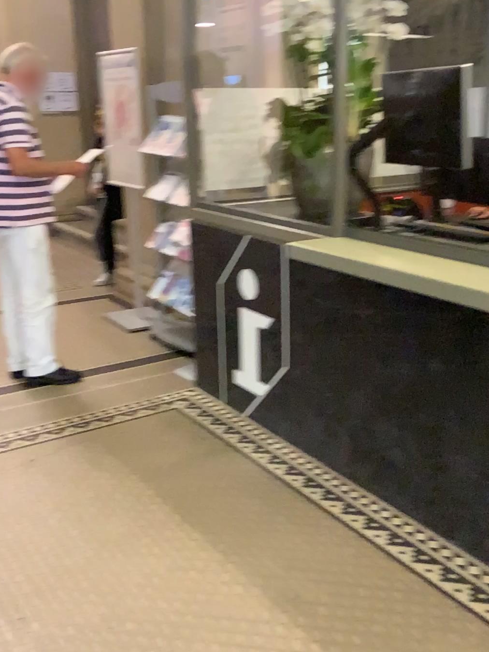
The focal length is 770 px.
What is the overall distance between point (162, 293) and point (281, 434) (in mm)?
1761

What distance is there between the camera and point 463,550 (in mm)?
2594

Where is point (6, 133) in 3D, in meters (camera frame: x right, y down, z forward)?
(-1.19, -0.97, 3.92)

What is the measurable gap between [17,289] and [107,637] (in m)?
2.42

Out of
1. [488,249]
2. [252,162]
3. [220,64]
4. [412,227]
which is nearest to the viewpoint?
[488,249]

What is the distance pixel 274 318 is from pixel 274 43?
1.83 m

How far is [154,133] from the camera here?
480cm

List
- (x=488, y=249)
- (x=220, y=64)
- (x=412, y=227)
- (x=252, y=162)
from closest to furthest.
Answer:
(x=488, y=249), (x=412, y=227), (x=252, y=162), (x=220, y=64)

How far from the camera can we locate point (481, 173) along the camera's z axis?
387cm

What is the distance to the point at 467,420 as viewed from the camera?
2530 mm

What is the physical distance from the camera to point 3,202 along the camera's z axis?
13.1ft

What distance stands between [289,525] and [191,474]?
578mm

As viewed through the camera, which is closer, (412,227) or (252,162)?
(412,227)

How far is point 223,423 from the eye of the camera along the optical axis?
3.73m

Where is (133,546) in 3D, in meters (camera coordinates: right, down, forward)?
(-0.39, 0.77, 2.72)

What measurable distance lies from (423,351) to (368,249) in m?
0.40

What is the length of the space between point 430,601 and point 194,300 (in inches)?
81.6

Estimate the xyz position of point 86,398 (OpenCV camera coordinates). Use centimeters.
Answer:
(-83, 38, 410)

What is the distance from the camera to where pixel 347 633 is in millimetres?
2237

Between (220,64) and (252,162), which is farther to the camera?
(220,64)

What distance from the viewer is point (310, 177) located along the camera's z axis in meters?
3.36

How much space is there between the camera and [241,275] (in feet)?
12.0
